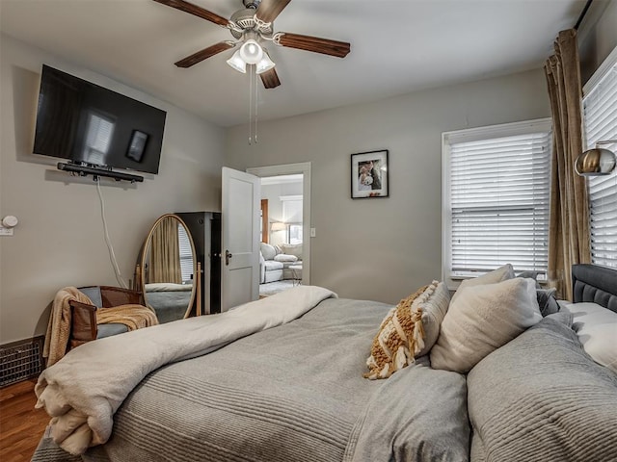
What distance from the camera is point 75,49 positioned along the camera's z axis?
278cm

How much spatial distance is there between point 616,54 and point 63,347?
404 centimetres

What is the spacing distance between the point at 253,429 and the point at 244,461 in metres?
0.08

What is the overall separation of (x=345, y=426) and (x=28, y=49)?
3587 mm

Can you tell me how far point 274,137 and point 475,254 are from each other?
2.78m

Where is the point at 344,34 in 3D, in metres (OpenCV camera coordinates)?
(0.27, -1.49, 2.51)

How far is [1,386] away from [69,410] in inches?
82.2

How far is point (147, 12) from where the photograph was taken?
7.42 feet

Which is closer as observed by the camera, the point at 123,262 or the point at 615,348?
the point at 615,348

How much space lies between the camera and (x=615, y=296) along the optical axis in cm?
148

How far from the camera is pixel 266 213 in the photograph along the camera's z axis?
372 inches

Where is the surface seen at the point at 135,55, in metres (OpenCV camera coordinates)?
(-1.48, -1.51, 2.85)

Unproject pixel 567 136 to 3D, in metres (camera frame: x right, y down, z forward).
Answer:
(1.91, -0.70, 2.46)

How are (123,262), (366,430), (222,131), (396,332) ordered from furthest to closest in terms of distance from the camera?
(222,131), (123,262), (396,332), (366,430)

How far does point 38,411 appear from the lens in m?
2.18

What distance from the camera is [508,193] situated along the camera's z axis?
3.16 m

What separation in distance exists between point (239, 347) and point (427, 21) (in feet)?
8.15

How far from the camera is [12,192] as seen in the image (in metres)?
2.61

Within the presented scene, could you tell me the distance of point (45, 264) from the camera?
279cm

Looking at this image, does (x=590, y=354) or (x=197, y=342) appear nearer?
(x=590, y=354)

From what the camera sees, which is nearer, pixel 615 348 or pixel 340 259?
pixel 615 348

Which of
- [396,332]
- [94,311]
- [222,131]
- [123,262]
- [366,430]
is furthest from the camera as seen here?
[222,131]

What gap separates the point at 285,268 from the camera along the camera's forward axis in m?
7.94
